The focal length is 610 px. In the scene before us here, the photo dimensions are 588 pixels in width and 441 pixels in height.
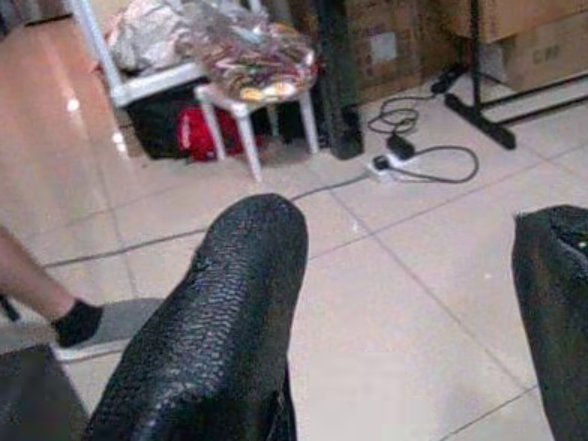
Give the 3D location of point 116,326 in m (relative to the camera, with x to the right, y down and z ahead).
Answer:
(-0.356, 0.214, 1.306)

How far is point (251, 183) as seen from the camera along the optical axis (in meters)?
1.748

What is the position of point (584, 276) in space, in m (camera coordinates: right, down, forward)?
(0.035, 0.007, 0.071)

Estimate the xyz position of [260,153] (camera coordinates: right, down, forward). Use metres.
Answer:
(-0.098, -0.205, 1.890)

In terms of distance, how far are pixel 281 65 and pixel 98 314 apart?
750 mm

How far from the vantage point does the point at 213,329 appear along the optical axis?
2.63 inches

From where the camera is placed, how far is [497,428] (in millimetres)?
994

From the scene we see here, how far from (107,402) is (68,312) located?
1.306m

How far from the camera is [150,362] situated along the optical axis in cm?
6.4

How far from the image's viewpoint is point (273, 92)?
5.240 feet

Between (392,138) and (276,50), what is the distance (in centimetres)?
39.8

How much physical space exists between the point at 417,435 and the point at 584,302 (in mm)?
1025

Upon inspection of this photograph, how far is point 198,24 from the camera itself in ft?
5.551

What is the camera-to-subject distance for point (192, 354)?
2.54 inches

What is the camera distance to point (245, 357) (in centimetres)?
6.4

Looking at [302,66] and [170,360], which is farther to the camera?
[302,66]

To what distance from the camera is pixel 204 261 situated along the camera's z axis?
76 millimetres

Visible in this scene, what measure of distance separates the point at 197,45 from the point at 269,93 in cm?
26.5

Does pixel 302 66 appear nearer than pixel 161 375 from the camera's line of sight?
No
